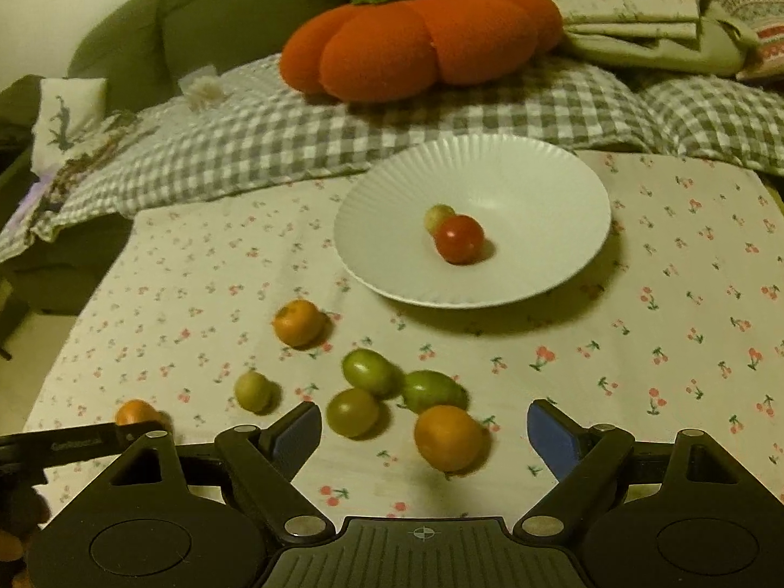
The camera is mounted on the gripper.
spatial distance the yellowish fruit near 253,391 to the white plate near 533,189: 10.7in
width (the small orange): 1.5in
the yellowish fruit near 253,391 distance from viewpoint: 9.8in
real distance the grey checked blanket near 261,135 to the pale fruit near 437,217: 11.3in
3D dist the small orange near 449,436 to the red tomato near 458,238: 5.8in
